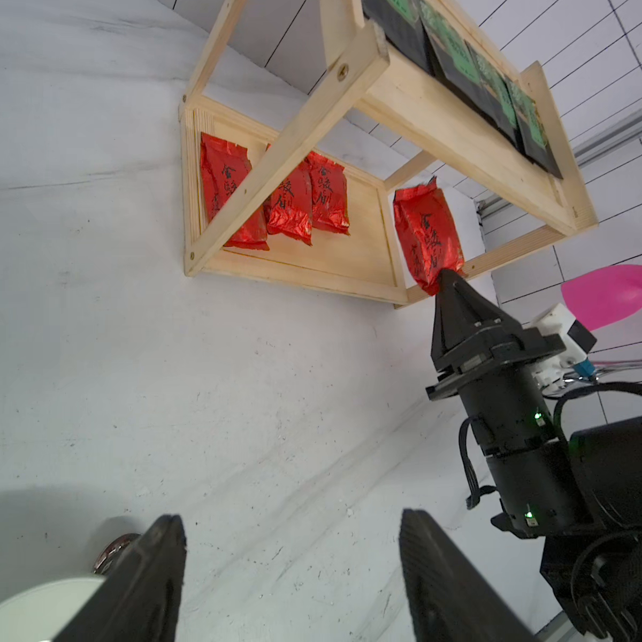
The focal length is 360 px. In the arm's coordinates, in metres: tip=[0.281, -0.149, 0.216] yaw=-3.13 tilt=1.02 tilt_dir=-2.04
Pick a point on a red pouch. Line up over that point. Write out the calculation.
Red pouch: pixel (427, 239)
Spot straight below the gripper: (104, 498)
Offset right in the image: about 0.196 m
Offset up in the image: about 0.191 m
Image right, in the arm's axes = (cos(yaw), sin(yaw)) = (cos(-3.13), sin(-3.13)) = (-1.000, -0.012)
Image up, in the arm's axes = (-sin(yaw), cos(yaw)) = (0.012, -1.000)
Move = offset right * image right + offset up * image up = 0.196 * (-1.000, -0.012) + 0.191 * (0.012, -1.000) = (-0.194, -0.193) m
New position = tip + move = (0.281, -0.149) + (-0.194, -0.193) = (0.087, -0.342) m
Length of the move = sqrt((-0.194)^2 + (-0.193)^2) = 0.274 m
Lined up before the move (within 0.02 m)? 0.274 >= 0.02, so no
